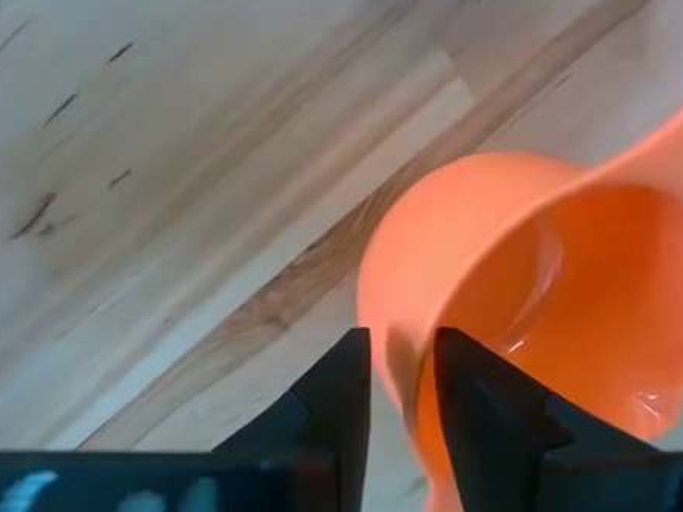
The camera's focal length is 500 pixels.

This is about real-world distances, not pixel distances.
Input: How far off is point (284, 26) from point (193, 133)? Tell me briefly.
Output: Best guess: 1.3 in.
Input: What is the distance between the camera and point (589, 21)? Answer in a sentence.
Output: The depth is 5.4 in.
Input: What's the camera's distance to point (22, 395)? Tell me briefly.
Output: About 5.2 in.
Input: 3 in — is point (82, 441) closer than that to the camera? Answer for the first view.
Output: No
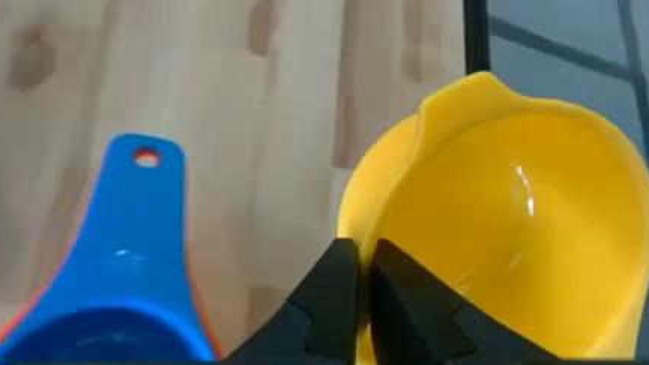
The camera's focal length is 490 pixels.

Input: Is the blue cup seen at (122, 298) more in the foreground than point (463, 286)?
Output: No
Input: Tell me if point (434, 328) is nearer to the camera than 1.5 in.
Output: No
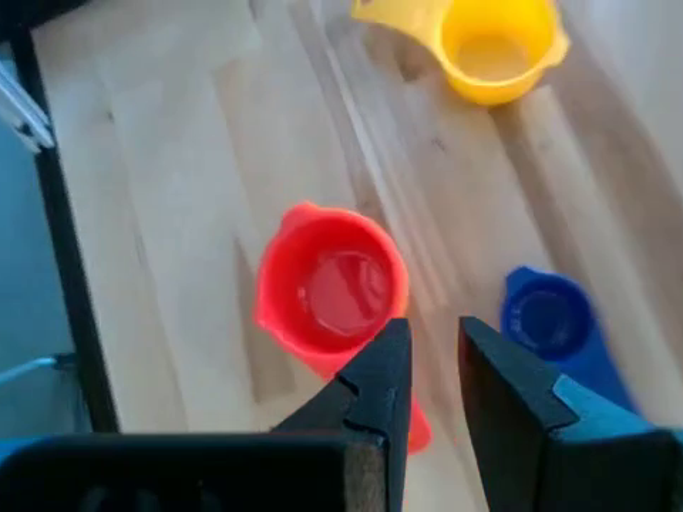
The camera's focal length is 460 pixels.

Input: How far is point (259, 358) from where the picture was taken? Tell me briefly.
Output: 12.7 in, roughly.
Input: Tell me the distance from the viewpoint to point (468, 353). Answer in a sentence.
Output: I'd estimate 3.6 in.
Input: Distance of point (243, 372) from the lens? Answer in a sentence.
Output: I'd estimate 12.7 in.
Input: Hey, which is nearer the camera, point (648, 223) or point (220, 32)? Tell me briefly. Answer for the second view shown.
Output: Point (648, 223), it seems.
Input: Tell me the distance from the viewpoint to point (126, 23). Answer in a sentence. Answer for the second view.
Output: That's 9.8 in.
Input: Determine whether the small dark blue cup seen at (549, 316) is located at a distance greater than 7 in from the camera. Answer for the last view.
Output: Yes
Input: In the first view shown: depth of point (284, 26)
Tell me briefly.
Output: Close to 4.6 in.
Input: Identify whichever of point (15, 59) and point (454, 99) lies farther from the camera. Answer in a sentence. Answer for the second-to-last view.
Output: Point (15, 59) is the more distant one.
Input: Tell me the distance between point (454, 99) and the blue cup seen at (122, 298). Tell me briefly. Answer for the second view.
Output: About 4.9 in.
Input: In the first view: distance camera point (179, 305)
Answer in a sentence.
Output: Its depth is about 5.3 in.
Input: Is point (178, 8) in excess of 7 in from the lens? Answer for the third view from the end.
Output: No
